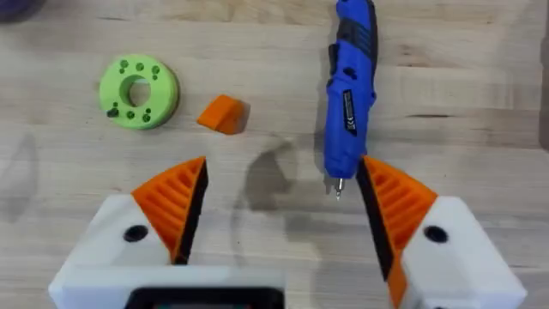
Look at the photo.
> In three-dimensional space, how far apart are point x=272, y=264 and point x=300, y=165?
(A) 0.12 m (B) 0.06 m (C) 0.25 m
A
> In this picture, how far from the camera is point x=300, y=165?
(A) 0.18 m (B) 0.08 m (C) 0.38 m
C
> Estimate depth: point x=39, y=185.
(A) 2.35 m (B) 0.39 m (C) 0.71 m (D) 1.29 m
B
> Find the distance between point x=272, y=264 and the camera.
(A) 2.26 m (B) 0.69 m (C) 1.24 m (D) 0.38 m
D
> How far into the scene is point x=503, y=89, counting from the camera?
(A) 0.84 m (B) 0.56 m (C) 0.37 m
C
